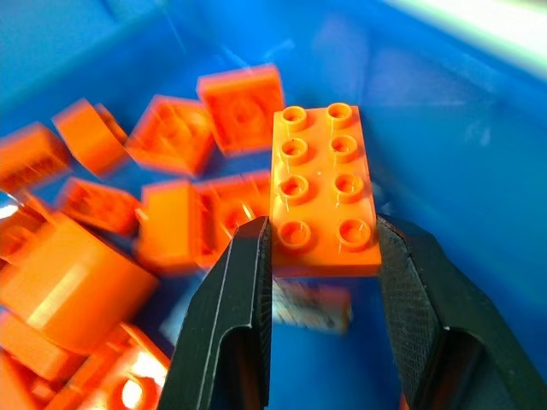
Q: i need the depth for the flat orange brick @ x=325, y=188
Reply in plain English.
A: I'd say 4.0 in.
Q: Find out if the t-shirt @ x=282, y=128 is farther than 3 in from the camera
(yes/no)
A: This photo doesn't show any t-shirt.
